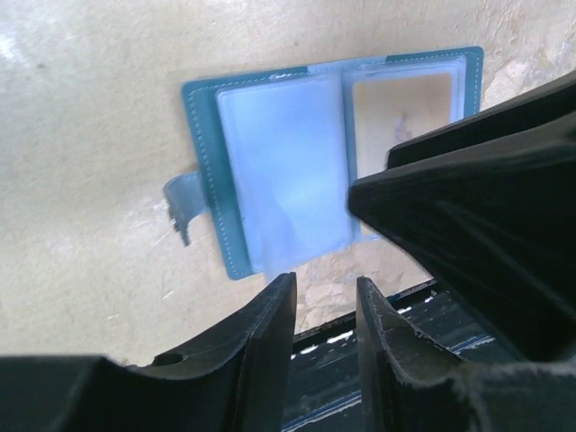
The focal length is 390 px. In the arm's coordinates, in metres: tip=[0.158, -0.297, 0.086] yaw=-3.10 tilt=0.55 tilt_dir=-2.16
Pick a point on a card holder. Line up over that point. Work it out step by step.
Card holder: at (296, 128)
Where the gripper would land: (286, 216)
Offset right in the picture ≈ 0.008 m
Offset up in the picture ≈ 0.047 m
Picture right, in the arm's axes = (cos(yaw), sin(yaw)) = (cos(-3.10), sin(-3.10)) = (-0.999, -0.042)
Picture up, in the arm's axes = (-sin(yaw), cos(yaw)) = (0.042, -0.999)
Move = offset right × picture right + offset up × picture up = 0.008 × (-0.999, -0.042) + 0.047 × (0.042, -0.999) = (-0.006, -0.047) m
Target = tip + move = (0.158, -0.297) + (-0.006, -0.047) = (0.152, -0.344) m
Distance to move = √((-0.006)² + (-0.047)²) = 0.047 m
Lined up to begin with (within 0.02 m)? 0.047 ≥ 0.02, so no
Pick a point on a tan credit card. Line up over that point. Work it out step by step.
Tan credit card: at (402, 105)
Where the gripper would land: (286, 216)
Offset right in the picture ≈ 0.067 m
Offset up in the picture ≈ 0.055 m
Picture right, in the arm's axes = (cos(yaw), sin(yaw)) = (cos(-3.10), sin(-3.10)) = (-0.999, -0.042)
Picture up, in the arm's axes = (-sin(yaw), cos(yaw)) = (0.042, -0.999)
Move = offset right × picture right + offset up × picture up = 0.067 × (-0.999, -0.042) + 0.055 × (0.042, -0.999) = (-0.065, -0.058) m
Target = tip + move = (0.158, -0.297) + (-0.065, -0.058) = (0.093, -0.355) m
Distance to move = √((-0.065)² + (-0.058)²) = 0.087 m
Lined up to begin with (within 0.02 m)? 0.087 ≥ 0.02, so no
